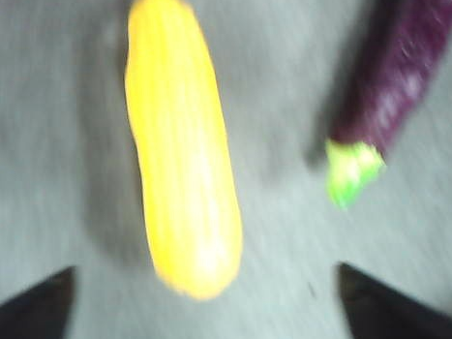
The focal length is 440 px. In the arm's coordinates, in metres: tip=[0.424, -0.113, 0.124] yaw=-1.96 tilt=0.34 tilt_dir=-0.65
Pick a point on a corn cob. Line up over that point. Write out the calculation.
Corn cob: at (182, 203)
Going straight down, the gripper lands at: (196, 249)
Error right in the image: about -0.006 m
Error up in the image: about 0.020 m
Image right, in the arm's axes = (cos(yaw), sin(yaw)) = (cos(-1.96), sin(-1.96)) = (-0.379, -0.925)
Image up, in the arm's axes = (-sin(yaw), cos(yaw)) = (0.925, -0.379)
Move = error right * image right + error up * image up = -0.006 * (-0.379, -0.925) + 0.020 * (0.925, -0.379) = (0.021, -0.002) m
New position = tip + move = (0.424, -0.113) + (0.021, -0.002) = (0.445, -0.115) m
Length of the move = sqrt(0.021^2 + (-0.002)^2) = 0.021 m
Already lined up (within 0.02 m)? 0.021 >= 0.02, so no
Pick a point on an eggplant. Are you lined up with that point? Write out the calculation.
Eggplant: at (408, 58)
Going straight down, the gripper lands at: (196, 249)
Error right in the image: about 0.104 m
Error up in the image: about 0.087 m
Image right, in the arm's axes = (cos(yaw), sin(yaw)) = (cos(-1.96), sin(-1.96)) = (-0.379, -0.925)
Image up, in the arm's axes = (-sin(yaw), cos(yaw)) = (0.925, -0.379)
Move = error right * image right + error up * image up = 0.104 * (-0.379, -0.925) + 0.087 * (0.925, -0.379) = (0.041, -0.129) m
New position = tip + move = (0.424, -0.113) + (0.041, -0.129) = (0.465, -0.242) m
Length of the move = sqrt(0.041^2 + (-0.129)^2) = 0.135 m
Lined up (within 0.02 m)? 0.135 >= 0.02, so no
